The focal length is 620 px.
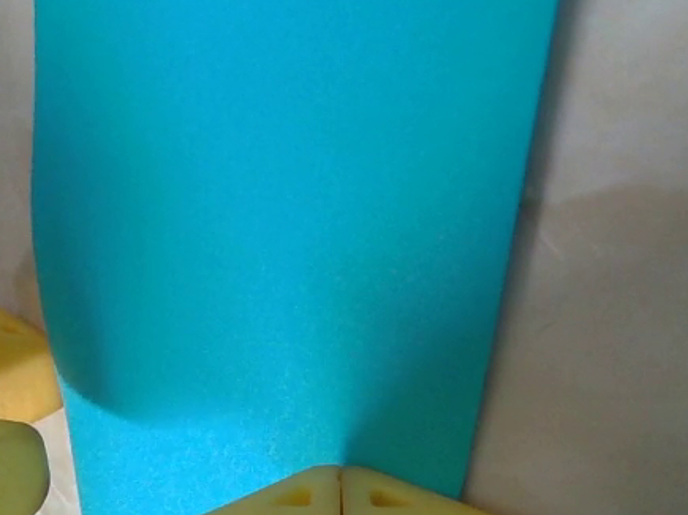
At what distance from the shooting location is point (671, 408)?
0.06 m

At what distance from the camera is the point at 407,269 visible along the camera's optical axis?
7.6 centimetres

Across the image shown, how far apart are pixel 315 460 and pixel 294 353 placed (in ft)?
0.06

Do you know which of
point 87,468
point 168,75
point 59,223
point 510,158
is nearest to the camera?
point 510,158

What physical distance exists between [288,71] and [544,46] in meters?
0.03

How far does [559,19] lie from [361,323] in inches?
1.71

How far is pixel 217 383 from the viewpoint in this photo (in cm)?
10.7

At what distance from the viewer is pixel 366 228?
0.08m

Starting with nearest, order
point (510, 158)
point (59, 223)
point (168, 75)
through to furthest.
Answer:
point (510, 158)
point (168, 75)
point (59, 223)

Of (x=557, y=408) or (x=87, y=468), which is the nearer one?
(x=557, y=408)

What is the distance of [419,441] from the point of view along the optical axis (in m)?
0.08

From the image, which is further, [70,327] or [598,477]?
[70,327]

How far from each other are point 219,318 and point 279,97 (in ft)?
0.13

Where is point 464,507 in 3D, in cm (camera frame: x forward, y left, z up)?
(7.6, -1.5, -3.1)

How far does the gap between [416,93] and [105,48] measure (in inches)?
2.39

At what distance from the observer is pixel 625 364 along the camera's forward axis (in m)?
0.06

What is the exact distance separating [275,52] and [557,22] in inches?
1.44

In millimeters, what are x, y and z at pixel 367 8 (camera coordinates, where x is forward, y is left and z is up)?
(71, -3, 28)

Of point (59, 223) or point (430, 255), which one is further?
point (59, 223)

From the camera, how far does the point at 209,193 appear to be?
3.77 inches

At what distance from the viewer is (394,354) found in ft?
0.27

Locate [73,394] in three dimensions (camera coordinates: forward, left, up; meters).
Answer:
(0.143, 0.063, -0.032)

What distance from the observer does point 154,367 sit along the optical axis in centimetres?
11.8
